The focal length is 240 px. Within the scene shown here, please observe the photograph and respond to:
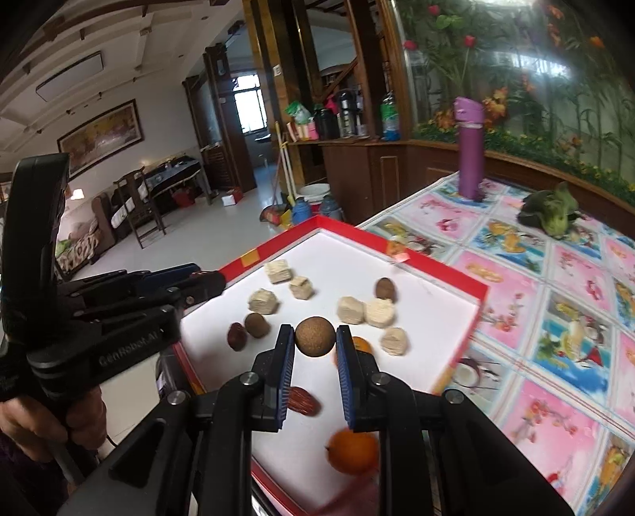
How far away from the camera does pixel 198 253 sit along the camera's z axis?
2096 mm

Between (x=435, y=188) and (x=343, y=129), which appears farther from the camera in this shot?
(x=343, y=129)

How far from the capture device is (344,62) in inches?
153.07

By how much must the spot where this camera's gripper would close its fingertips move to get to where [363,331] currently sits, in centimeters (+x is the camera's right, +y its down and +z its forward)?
(4.4, 2.2, 9.0)

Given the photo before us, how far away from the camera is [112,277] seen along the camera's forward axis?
0.454 feet

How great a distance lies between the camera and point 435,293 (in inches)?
9.61

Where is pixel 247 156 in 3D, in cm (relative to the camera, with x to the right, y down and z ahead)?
(-100.8, -167.8, 330.3)

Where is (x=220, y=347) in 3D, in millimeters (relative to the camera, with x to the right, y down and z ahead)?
(-94, 79, 223)

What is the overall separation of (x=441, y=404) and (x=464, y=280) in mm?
199

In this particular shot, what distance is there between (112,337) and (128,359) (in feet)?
0.041

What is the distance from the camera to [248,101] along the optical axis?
4266 mm

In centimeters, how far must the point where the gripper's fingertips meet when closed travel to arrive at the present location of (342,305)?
9.3

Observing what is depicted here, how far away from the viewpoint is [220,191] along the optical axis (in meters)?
3.816

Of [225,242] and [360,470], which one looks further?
[225,242]

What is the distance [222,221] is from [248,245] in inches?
33.87

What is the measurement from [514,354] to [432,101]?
57.04 inches

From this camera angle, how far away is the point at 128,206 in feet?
7.755

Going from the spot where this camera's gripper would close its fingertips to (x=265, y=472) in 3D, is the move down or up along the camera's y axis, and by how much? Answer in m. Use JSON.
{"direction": "down", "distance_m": 0.106}

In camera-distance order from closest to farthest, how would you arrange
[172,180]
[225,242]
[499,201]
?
1. [499,201]
2. [225,242]
3. [172,180]

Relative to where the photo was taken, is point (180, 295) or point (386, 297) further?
point (386, 297)

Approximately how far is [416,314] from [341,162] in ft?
4.998

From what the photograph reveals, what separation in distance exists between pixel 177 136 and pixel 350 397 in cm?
512.6

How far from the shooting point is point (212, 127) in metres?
3.483

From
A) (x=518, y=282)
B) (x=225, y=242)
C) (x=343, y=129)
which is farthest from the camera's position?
(x=225, y=242)

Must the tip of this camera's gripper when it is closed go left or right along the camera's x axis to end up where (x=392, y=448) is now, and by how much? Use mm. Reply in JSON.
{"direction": "right", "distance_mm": 19}

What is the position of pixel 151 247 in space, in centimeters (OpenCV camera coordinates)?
(-201.2, -25.8, 251.7)

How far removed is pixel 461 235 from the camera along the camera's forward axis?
0.335 m
